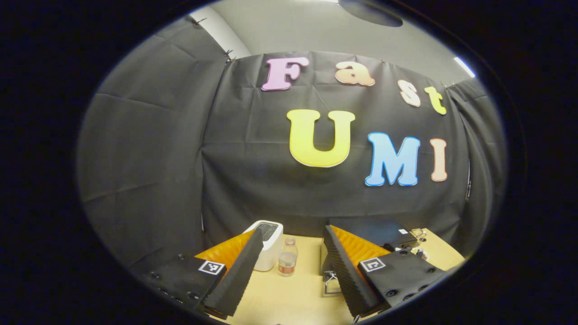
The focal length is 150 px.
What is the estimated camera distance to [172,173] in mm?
490

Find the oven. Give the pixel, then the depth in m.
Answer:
(376,231), 0.432 m

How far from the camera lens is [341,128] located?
0.685 meters

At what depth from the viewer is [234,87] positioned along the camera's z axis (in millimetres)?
786

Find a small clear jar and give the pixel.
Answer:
[288,258]

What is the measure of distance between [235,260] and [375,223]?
2.084 feet

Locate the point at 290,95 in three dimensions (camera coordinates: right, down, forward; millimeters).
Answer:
(7, -445, 744)

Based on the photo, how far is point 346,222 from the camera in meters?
0.548

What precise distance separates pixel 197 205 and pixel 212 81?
0.878m

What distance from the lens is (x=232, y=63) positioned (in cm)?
78.7

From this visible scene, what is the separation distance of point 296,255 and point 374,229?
12.91 inches

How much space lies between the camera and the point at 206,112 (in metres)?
0.706

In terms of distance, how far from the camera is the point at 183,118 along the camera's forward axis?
0.539m

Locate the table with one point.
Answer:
[289,298]

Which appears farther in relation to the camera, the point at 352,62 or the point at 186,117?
the point at 352,62

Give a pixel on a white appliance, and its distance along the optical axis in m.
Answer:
[270,245], 0.407 m

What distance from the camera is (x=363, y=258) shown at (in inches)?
3.04

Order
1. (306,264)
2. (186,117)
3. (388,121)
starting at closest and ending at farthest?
1. (306,264)
2. (186,117)
3. (388,121)

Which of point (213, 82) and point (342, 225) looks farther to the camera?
point (213, 82)

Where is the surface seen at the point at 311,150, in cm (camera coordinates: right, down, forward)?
(11.3, -7.7, 70.5)

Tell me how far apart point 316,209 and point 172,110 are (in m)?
0.909
